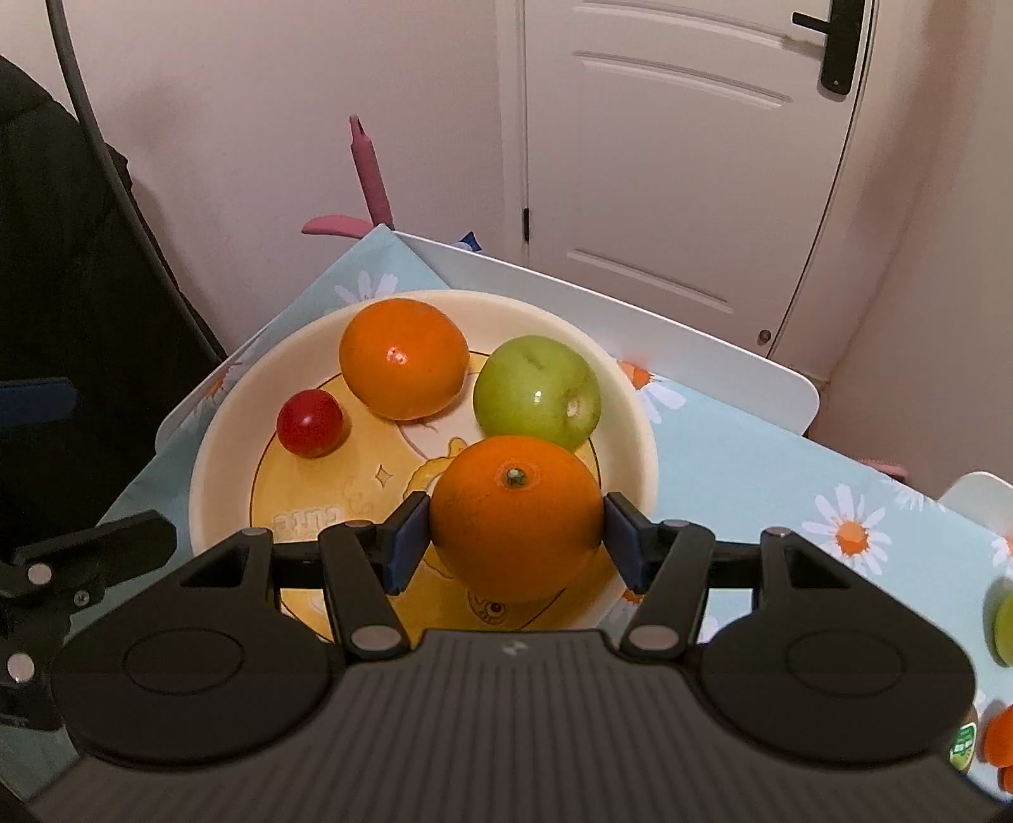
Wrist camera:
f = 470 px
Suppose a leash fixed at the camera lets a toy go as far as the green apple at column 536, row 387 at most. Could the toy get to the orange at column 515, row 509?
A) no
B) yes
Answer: B
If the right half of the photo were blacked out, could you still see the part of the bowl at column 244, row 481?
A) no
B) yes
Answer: B
